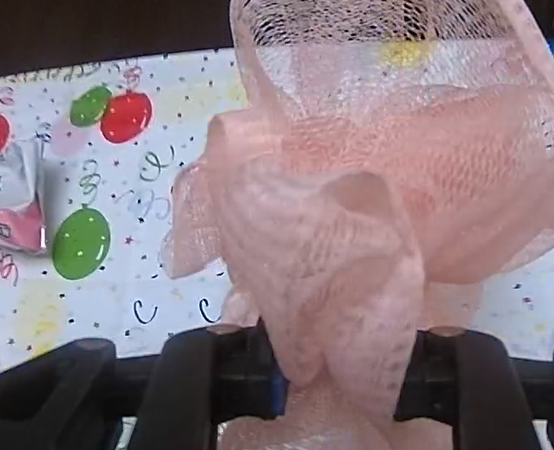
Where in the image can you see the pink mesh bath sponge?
(390, 161)

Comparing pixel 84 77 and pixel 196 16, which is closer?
pixel 84 77

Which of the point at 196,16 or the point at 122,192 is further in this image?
the point at 196,16

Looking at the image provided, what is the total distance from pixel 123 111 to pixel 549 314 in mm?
319

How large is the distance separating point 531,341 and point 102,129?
1.050ft

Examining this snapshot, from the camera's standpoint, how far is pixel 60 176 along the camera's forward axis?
1.360 feet

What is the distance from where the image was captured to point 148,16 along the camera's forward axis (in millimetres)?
1653

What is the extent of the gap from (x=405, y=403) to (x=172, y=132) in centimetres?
34.7

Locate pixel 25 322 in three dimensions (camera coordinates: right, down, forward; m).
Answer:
(-0.159, 0.064, 0.361)

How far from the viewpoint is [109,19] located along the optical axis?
5.521ft

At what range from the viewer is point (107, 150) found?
1.371ft

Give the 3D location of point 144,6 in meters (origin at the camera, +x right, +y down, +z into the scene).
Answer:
(-0.402, -0.633, 1.685)

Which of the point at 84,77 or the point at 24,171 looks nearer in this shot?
the point at 24,171

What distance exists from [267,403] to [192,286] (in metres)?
0.26

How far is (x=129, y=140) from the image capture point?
420mm

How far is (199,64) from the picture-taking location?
445 mm

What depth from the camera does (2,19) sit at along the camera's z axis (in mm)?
1799

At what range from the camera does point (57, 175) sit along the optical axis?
1.362 ft
